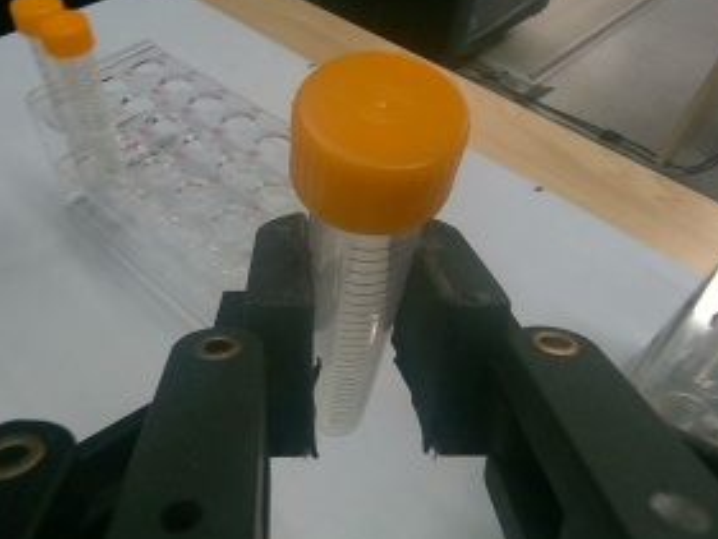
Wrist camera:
From where this photo was taken, how far away is the surface at x=126, y=394 in millimetres? No need to be exact. Return JSON.
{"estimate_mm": 245}

Estimate how far from the lens the surface at x=85, y=139 is. (Unit: millimetres) No need to be exact. Return JSON.
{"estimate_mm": 250}

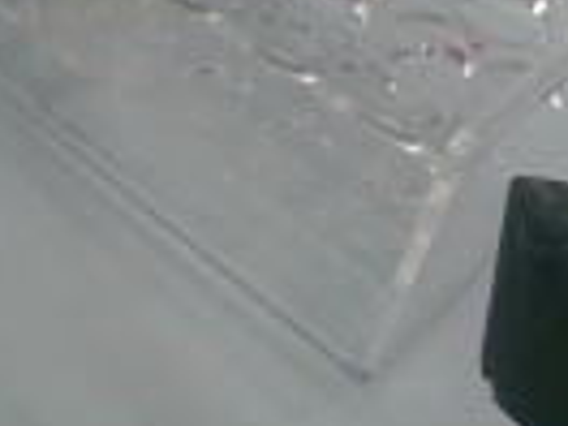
From where this photo was taken, how far away is the surface at x=58, y=114 in millimetres? No need to be exact. Return JSON.
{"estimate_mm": 246}

Estimate how far from the lens the surface at x=247, y=380 is. (Unit: millimetres) No need to be exact. Return JSON.
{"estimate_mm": 208}

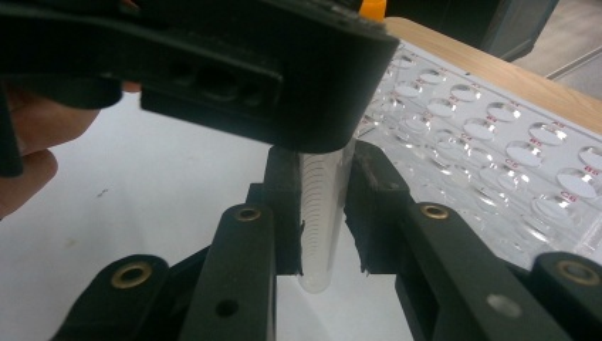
From where this photo was taken, how far away is the surface at x=423, y=260 in millimetres? No need to be exact. Return JSON.
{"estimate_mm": 63}

Estimate how far from the lens the surface at x=60, y=289 is. (Unit: millimetres) No need to be exact. Return JSON.
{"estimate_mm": 174}

